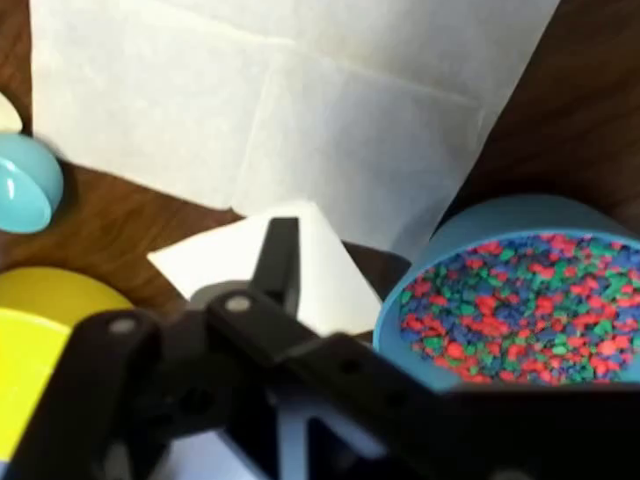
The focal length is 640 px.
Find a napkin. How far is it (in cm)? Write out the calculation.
Position in the image: (301, 29)
Opposite edges: (32, 54), (531, 54)
Span in pixels = 531 - 32 = 499 px
Physical span ≈ 25.3 cm
Depth = focal length · physical span / span in pixels = 640 · 25.3 / 499 = 32.4 cm
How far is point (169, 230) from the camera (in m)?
0.403
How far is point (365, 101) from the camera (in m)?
0.336
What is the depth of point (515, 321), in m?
0.376
